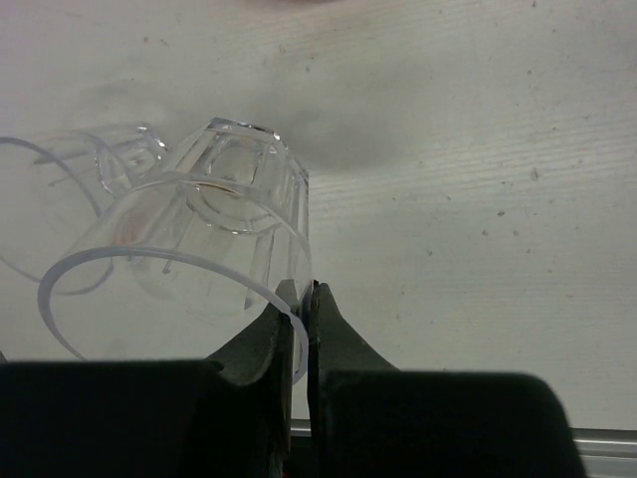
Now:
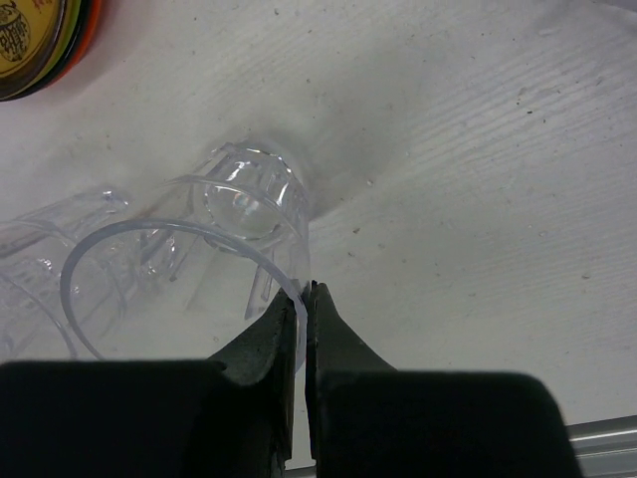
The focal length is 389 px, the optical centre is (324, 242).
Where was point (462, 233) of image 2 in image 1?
[589, 241]
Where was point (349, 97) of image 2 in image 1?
[557, 97]
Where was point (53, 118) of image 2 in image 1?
[264, 22]
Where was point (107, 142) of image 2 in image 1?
[307, 63]
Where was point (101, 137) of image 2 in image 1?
[303, 56]
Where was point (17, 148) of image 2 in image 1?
[207, 39]
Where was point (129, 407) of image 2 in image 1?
on the gripper
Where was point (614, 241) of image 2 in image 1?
out of view
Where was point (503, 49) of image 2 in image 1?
out of view
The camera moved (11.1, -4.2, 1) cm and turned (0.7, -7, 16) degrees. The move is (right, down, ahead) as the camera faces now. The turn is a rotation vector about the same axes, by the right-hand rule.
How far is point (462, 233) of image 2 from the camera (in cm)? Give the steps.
Same point in image 1: (589, 241)
Lens distortion: small
With the camera's turn undone = (589, 241) rotated by (-0.7, 7, -16) degrees = (653, 159)
Parallax in x = 653 - 462 = 191 px
Pixels from centre = 653 - 324 = 329 px
Depth = (focal length * move right - pixels from centre * move ahead) / parallax = (389 * 11.1 - 329 * 1) / 191 = (4317.9 - 329) / 191 = 3988.9 / 191 = 20.9 cm
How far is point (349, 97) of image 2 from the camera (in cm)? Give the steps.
Same point in image 1: (557, 97)
Lens distortion: small
With the camera's turn undone = (557, 97) rotated by (-0.7, 7, -16) degrees = (571, 22)
Parallax in x = 571 - 349 = 222 px
Pixels from centre = 571 - 324 = 247 px
Depth = (focal length * move right - pixels from centre * move ahead) / parallax = (389 * 11.1 - 247 * 1) / 222 = (4317.9 - 247) / 222 = 4070.9 / 222 = 18.3 cm
